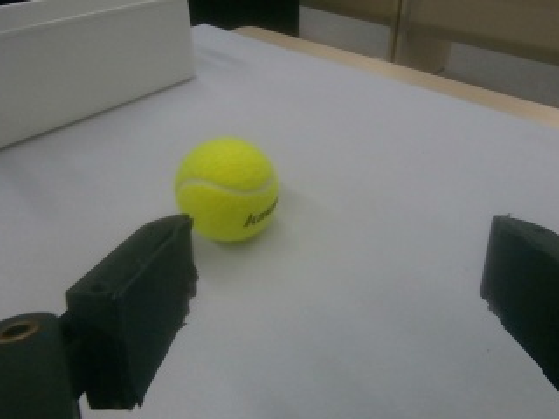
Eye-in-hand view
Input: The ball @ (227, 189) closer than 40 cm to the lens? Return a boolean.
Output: true
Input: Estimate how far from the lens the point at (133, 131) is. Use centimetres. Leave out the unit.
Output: 38.7
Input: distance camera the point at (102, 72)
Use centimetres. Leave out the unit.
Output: 39.8
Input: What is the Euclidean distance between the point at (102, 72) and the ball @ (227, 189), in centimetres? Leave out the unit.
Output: 26.3
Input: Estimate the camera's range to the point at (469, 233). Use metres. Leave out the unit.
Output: 0.260
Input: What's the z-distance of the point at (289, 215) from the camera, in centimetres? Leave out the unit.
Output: 28.4
